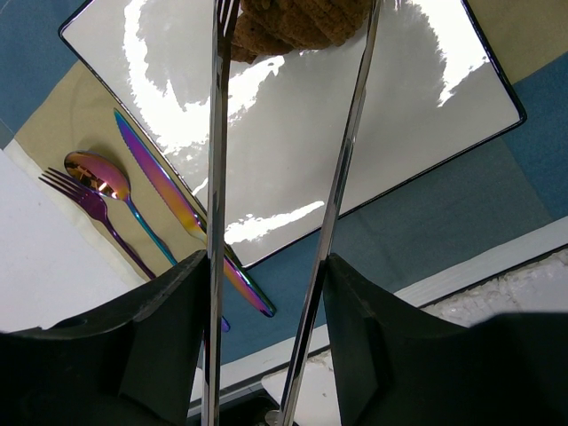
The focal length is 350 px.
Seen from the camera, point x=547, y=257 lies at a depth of 9.8in.
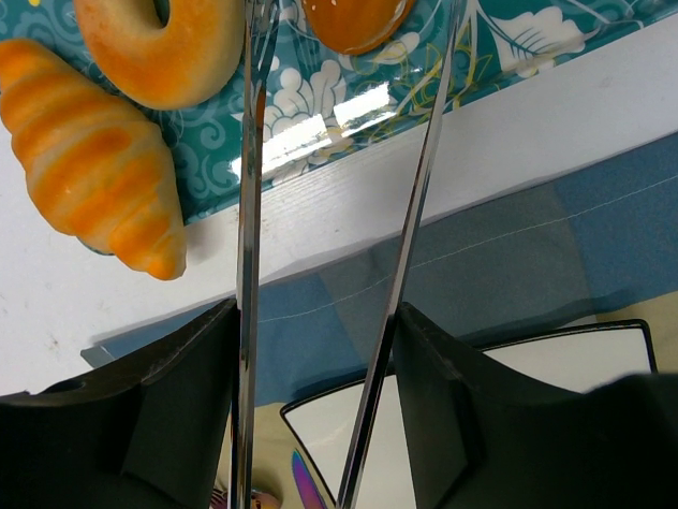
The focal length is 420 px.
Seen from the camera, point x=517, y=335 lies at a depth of 9.6in.
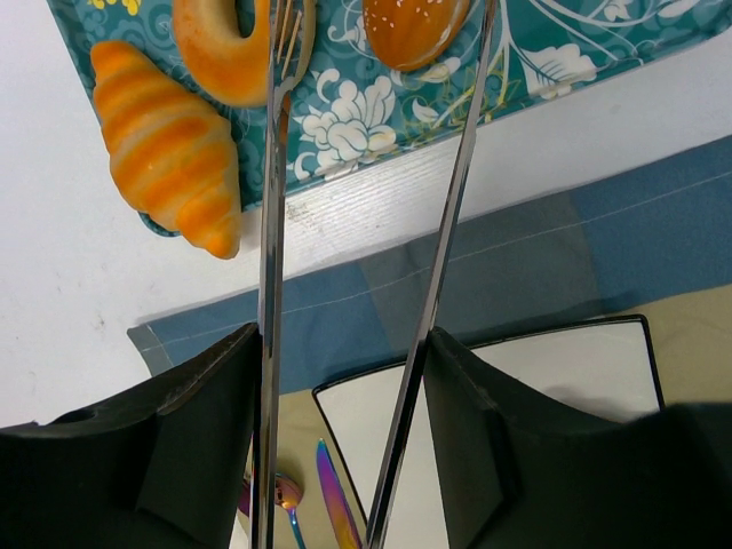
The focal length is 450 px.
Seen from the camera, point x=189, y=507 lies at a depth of 3.4in.
